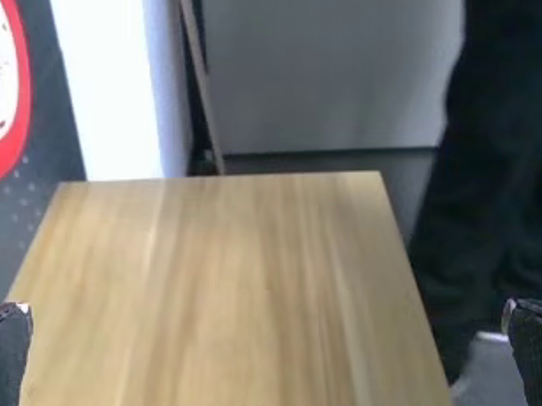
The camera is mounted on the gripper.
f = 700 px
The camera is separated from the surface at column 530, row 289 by 129.6 centimeters.
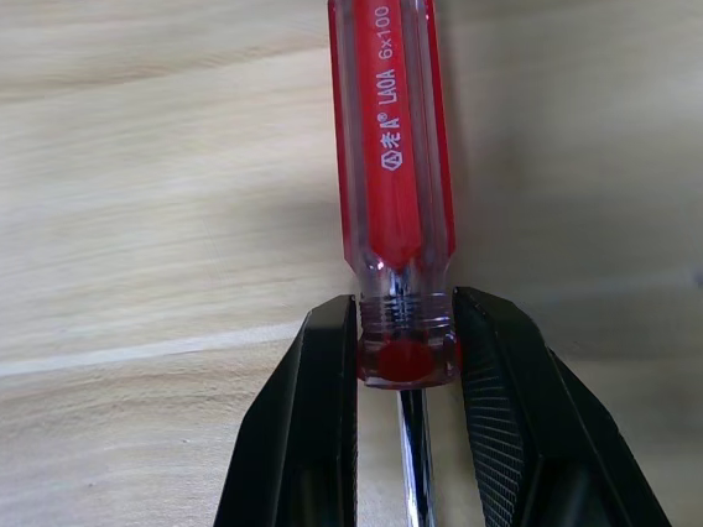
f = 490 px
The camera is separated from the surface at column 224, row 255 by 11.0 centimeters.
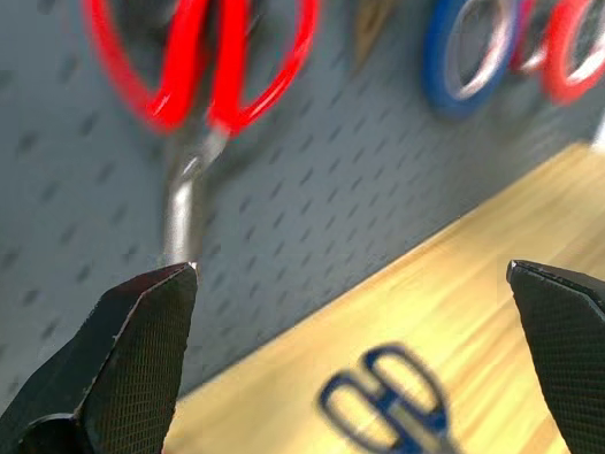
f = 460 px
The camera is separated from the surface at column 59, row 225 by 21.1 centimeters.
